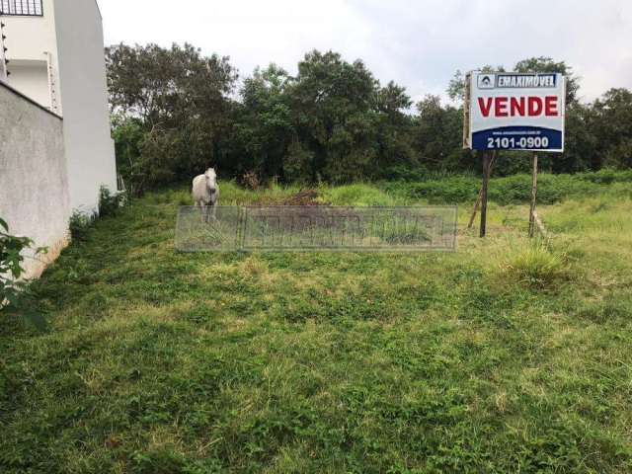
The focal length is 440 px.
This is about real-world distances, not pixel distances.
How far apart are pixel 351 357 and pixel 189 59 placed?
15.5 meters

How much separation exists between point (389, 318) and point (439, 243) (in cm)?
292

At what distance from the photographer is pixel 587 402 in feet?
7.30

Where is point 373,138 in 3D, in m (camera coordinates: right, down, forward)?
(2.25, -3.83, 17.23)

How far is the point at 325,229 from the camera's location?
6.61m

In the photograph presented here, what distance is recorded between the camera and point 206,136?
15.8m

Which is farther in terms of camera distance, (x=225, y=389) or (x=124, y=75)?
(x=124, y=75)

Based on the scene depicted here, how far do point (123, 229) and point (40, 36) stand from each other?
127 inches

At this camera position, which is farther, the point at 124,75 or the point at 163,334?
the point at 124,75

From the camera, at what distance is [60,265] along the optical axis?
497 centimetres

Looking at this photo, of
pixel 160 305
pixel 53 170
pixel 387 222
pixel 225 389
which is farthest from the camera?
pixel 387 222

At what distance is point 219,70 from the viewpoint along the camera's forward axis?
16.3 meters

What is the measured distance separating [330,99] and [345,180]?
308 centimetres

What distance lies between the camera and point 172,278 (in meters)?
4.47

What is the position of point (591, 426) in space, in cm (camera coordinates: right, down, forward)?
(126, 87, 203)

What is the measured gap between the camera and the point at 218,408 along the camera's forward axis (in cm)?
219

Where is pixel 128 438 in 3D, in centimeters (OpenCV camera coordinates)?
(-82, 89, 195)

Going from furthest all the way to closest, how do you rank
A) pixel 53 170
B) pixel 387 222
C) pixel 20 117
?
pixel 387 222
pixel 53 170
pixel 20 117

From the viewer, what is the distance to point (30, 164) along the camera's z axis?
457 cm

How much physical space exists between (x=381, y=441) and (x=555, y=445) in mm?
748

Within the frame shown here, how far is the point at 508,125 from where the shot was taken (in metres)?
6.30

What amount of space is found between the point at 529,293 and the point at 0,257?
3.84 metres

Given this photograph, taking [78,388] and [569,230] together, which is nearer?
[78,388]
